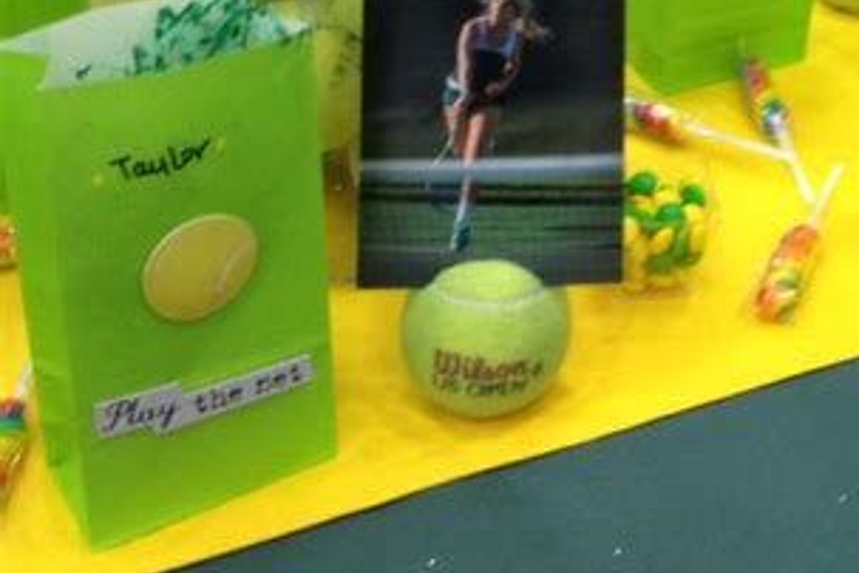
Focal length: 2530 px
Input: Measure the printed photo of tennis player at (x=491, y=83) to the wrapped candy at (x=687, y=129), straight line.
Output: Somewhere around 18.7 cm.
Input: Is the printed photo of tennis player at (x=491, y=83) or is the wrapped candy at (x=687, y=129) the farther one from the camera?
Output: That's the wrapped candy.
